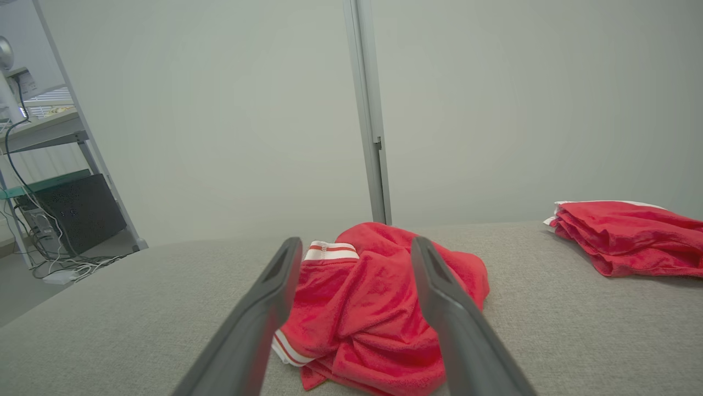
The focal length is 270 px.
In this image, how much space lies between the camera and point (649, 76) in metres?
0.54

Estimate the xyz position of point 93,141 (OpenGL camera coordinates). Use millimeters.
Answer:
(-897, 273, -912)

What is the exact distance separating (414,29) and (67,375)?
2.714ft

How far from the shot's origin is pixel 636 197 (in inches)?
24.51

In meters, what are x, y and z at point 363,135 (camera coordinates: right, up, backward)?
(0.032, 0.233, -0.746)

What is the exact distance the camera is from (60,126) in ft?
3.38

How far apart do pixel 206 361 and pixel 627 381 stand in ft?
0.91

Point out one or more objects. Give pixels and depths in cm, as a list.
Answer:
- metal shelf rack (55, 124): 101.3 cm

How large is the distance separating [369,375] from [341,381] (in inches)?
1.56

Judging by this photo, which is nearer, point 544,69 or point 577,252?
point 577,252

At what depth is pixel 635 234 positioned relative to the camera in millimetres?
280

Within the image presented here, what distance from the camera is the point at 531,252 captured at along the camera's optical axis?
0.36 metres

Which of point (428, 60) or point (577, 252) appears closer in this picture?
point (577, 252)

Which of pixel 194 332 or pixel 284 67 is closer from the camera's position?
pixel 194 332

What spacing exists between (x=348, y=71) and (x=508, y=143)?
17.23 inches

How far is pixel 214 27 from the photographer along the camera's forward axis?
2.335 ft

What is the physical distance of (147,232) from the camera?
1047 mm

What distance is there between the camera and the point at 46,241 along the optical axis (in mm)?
1535
